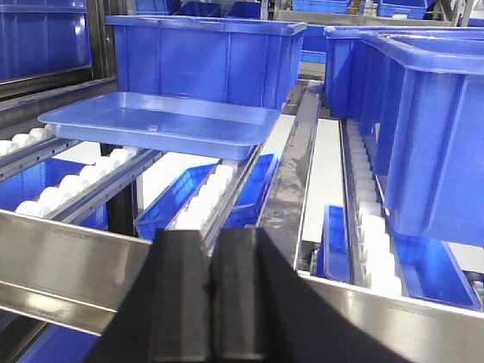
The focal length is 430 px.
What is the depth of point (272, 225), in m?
0.373
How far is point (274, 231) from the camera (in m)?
0.364
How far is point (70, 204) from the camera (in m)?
0.454
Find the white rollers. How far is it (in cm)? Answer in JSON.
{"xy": [69, 185], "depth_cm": 47.4}
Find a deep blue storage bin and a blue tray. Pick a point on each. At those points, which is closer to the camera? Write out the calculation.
Deep blue storage bin: at (203, 61), depth ≈ 82.2 cm
Blue tray: at (159, 120), depth ≈ 74.7 cm
Depths: 74.7 < 82.2
Closer to the camera: blue tray
